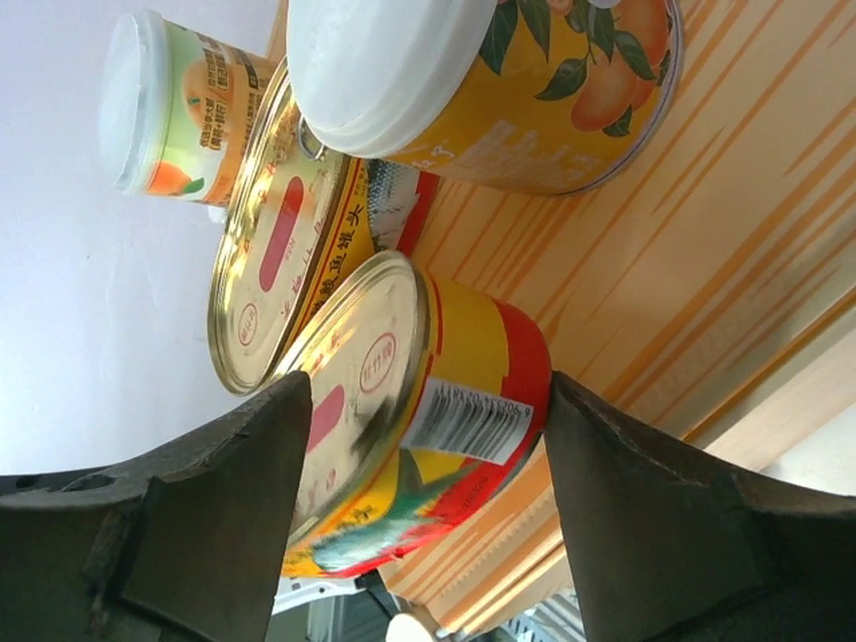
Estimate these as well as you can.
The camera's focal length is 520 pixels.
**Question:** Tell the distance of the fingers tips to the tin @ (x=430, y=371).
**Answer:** Around 3.6 cm

